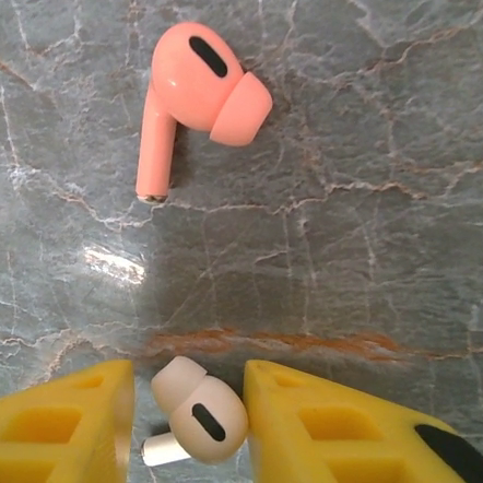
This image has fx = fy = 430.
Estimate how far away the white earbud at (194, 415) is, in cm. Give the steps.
Real size ≈ 1.8 cm
Opposite edges: (162, 411), (247, 422)
Apparent size = sqrt((247 - 162)^2 + (422 - 411)^2) = 86 px
Distance = focal length * real size / apparent size = 430 * 1.8 / 86 = 9.0 cm
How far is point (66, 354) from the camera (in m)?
0.11
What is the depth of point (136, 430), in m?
0.11
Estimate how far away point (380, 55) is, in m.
0.07
